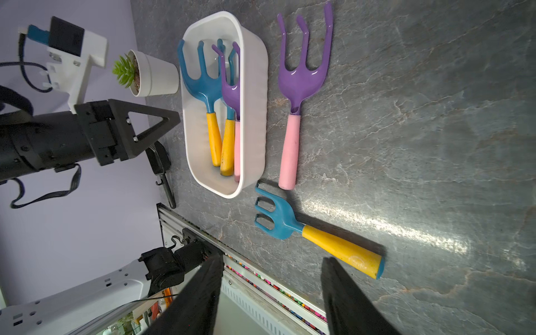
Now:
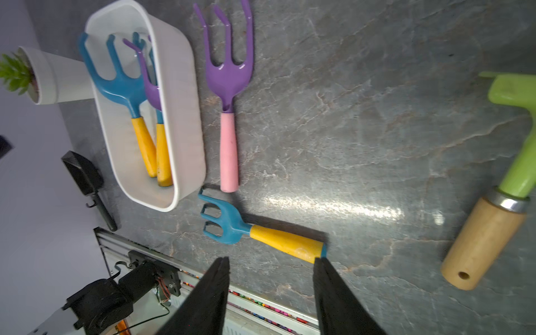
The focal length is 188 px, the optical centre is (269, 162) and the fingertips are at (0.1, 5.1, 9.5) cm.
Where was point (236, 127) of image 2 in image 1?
[301, 129]
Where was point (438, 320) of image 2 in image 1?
out of view
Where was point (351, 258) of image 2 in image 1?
[412, 278]
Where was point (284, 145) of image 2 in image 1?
[349, 150]
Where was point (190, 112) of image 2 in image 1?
[260, 111]
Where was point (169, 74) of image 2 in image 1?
[249, 76]
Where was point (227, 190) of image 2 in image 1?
[284, 187]
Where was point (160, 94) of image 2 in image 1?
[241, 94]
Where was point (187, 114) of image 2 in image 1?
[257, 113]
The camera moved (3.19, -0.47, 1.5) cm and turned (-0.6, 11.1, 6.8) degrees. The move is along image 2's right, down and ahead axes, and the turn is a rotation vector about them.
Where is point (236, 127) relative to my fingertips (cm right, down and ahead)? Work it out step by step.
Same point in image 1: (301, 129)
Lens distortion: small
Without the rotation = (301, 129) rotated by (0.6, -11.1, -6.8) degrees = (260, 126)
Shift in x = 260 - 236 = 24 px
Pixels from centre = 260 - 269 = -9 px
Depth = (focal length · move right - pixels from centre · move ahead) / shift = (188 · 3.19 - (-9) · 1.5) / 24 = (599.72 - (-13.5)) / 24 = 613.22 / 24 = 25.6 cm
Right of the camera ≈ -4.5 cm
Down from the camera ≈ -4.5 cm
From the fingertips = (right, down, depth) - fingertips = (-4.5, -4.5, 25.6) - (0.1, 5.1, 9.5) = (-4.6, -9.6, 16.1) cm
Between the fingers? no
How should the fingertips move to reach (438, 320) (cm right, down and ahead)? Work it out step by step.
Same point in image 1: out of view, so can't triangulate
Depth by eye ≈ 19.8 cm
Right of the camera ≈ 17.8 cm
Down from the camera ≈ 15.5 cm
From the fingertips = (right, down, depth) - fingertips = (17.8, 15.5, 19.8) - (0.1, 5.1, 9.5) = (17.7, 10.4, 10.3) cm
Between the fingers? no
